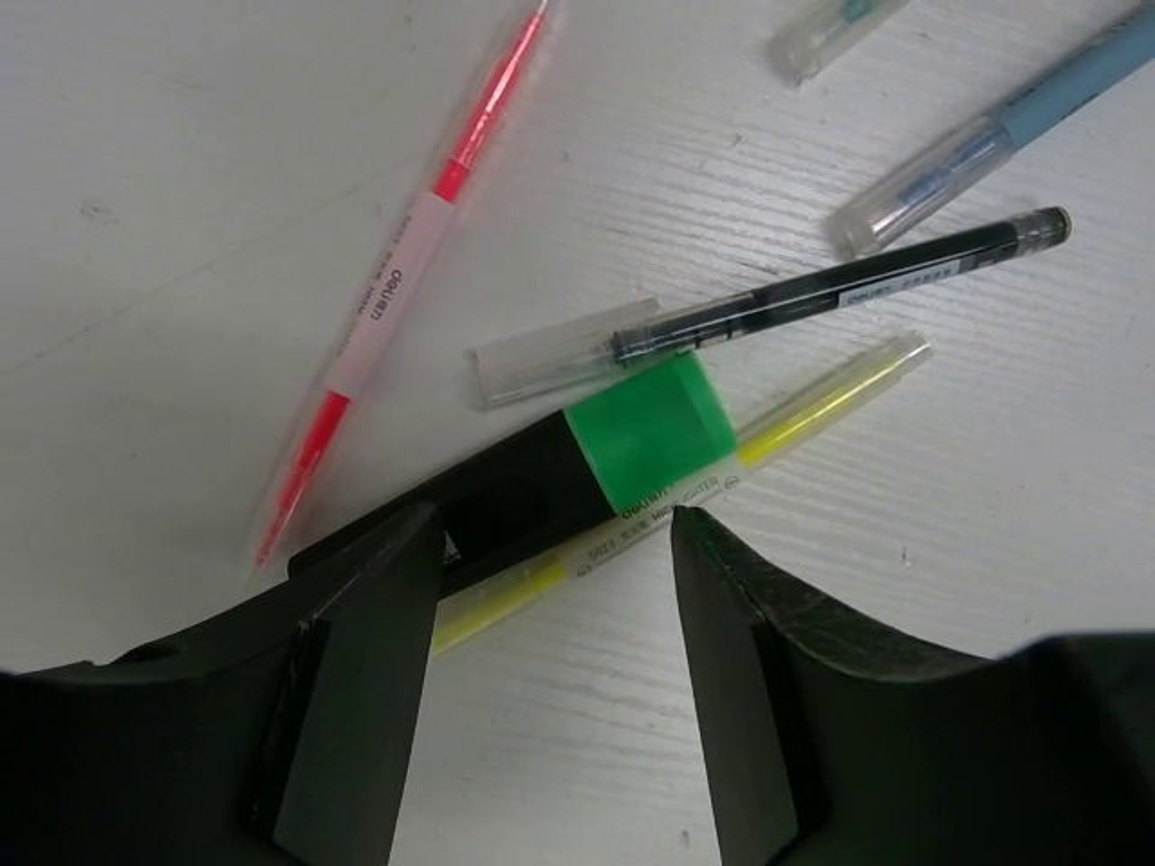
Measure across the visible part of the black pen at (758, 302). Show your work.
Real size ≈ 14.2 cm
Edges: (480, 378), (1069, 219)
Size in the image = √((1069 − 480)² + (378 − 219)²) = 610 px
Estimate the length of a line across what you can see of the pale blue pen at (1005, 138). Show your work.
Real size ≈ 1.1 cm
Edges: (988, 114), (1015, 152)
Size in the image = √((1015 − 988)² + (152 − 114)²) = 47 px
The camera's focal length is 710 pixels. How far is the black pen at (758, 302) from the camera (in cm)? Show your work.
Depth = focal length × real size ÷ size in the image = 710 × 14.2 ÷ 610 = 16.5 cm
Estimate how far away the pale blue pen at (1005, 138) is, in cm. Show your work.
Depth = focal length × real size ÷ size in the image = 710 × 1.1 ÷ 47 = 16.6 cm
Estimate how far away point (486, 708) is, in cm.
17.6
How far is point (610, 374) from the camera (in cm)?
16.5
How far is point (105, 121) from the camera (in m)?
0.152
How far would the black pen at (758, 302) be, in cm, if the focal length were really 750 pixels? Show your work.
Depth = focal length × real size ÷ size in the image = 750 × 14.2 ÷ 610 = 17.5 cm
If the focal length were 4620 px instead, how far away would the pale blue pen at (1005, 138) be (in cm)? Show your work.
Depth = focal length × real size ÷ size in the image = 4620 × 1.1 ÷ 47 = 108.1 cm
